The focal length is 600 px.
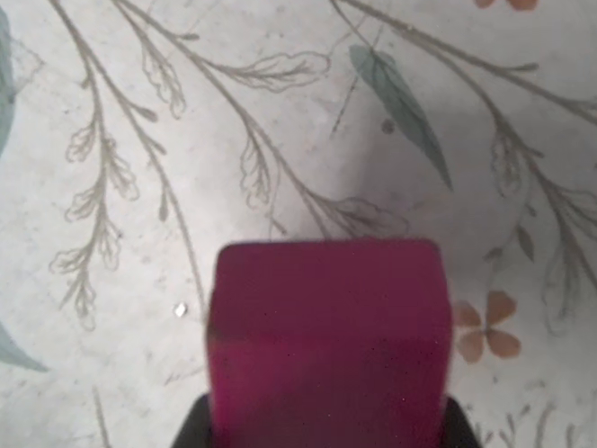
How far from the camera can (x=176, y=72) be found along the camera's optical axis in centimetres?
10.9

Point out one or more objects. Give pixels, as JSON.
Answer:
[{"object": "magenta block", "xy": [323, 352]}]

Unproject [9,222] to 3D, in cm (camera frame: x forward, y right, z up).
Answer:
(12.5, -5.6, 0.1)

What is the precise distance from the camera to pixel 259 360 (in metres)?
0.079

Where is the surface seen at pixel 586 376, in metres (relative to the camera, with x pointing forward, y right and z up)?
(0.118, 0.054, -0.025)

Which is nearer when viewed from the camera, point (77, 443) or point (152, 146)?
point (152, 146)

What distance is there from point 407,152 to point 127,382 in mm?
72

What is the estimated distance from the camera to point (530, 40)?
0.098 metres

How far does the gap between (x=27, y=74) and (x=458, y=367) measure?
96 millimetres

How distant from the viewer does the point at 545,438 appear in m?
0.123

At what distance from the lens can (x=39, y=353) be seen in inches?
5.27

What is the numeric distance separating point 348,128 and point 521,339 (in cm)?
4.9

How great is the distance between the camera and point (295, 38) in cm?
10.4

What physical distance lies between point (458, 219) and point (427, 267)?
33mm

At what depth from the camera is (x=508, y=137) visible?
0.104 metres

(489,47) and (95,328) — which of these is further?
(95,328)

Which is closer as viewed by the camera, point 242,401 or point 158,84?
point 242,401

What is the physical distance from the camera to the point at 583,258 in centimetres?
11.0
